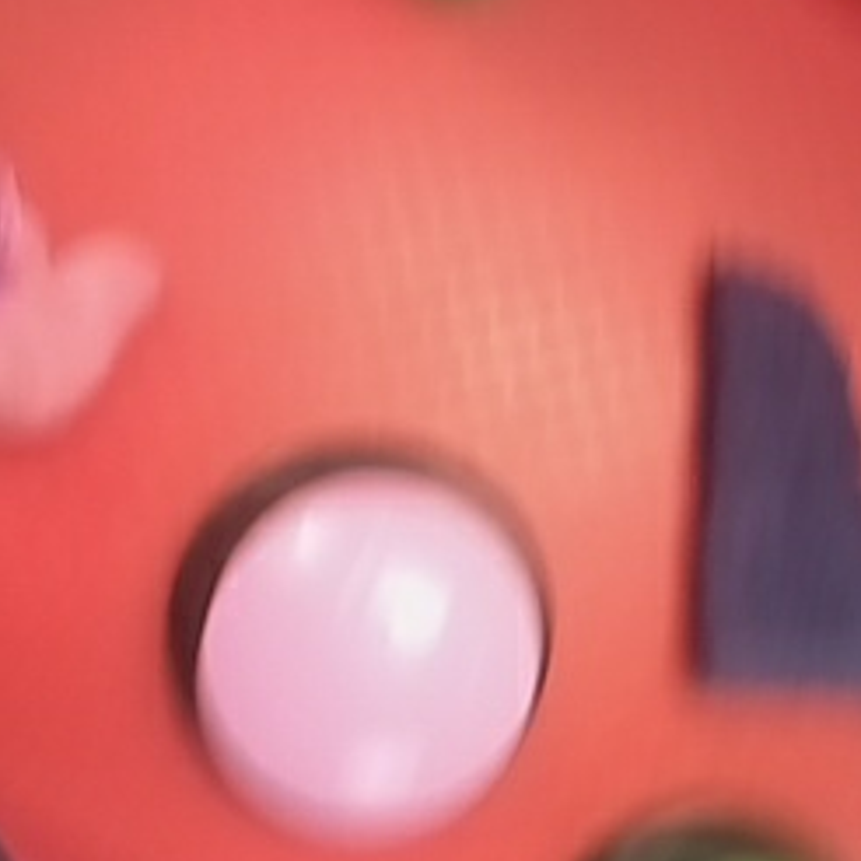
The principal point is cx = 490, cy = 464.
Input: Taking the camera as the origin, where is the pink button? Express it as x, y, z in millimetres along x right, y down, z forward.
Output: (-24, 39, 238)
